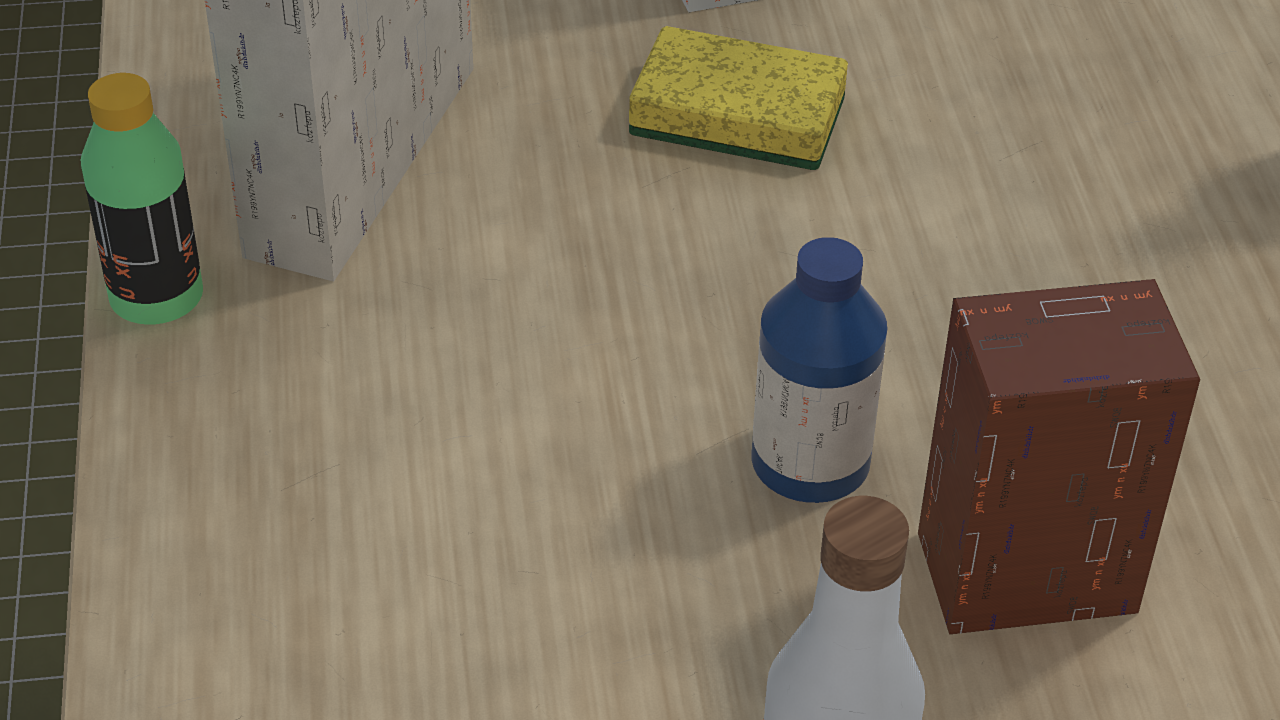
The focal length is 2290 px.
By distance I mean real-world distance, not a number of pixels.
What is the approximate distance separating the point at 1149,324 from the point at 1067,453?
0.066 m

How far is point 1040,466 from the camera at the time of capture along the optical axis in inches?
38.91

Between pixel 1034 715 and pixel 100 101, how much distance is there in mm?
533

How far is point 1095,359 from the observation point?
970 mm

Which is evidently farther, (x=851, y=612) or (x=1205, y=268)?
(x=1205, y=268)

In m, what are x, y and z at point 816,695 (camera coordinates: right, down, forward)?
(0.065, 0.123, 0.843)

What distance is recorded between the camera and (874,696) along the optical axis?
84.0cm

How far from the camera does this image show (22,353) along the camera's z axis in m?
2.410

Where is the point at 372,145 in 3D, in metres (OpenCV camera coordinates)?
(-0.144, -0.115, 1.233)

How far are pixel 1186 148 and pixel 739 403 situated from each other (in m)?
0.335

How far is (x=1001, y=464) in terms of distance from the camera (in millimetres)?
983

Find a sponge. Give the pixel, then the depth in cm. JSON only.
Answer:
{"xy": [738, 97], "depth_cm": 130.1}

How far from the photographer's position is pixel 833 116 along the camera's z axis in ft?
4.310

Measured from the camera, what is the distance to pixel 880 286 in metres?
1.232

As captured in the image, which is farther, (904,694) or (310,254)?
(310,254)

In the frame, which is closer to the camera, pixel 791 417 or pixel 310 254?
pixel 791 417

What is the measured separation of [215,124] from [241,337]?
0.179 m

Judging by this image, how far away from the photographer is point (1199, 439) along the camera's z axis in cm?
115.5
